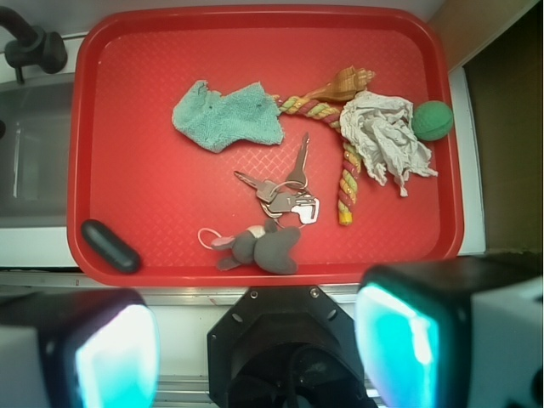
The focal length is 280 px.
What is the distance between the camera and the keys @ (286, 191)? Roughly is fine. Around 29 cm
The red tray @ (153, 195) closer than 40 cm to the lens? Yes
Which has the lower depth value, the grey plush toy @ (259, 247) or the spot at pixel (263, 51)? The grey plush toy @ (259, 247)
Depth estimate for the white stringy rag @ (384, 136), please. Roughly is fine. Around 28 cm
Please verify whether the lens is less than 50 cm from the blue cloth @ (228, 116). Yes
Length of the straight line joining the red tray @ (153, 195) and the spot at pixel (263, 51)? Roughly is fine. Around 19 cm
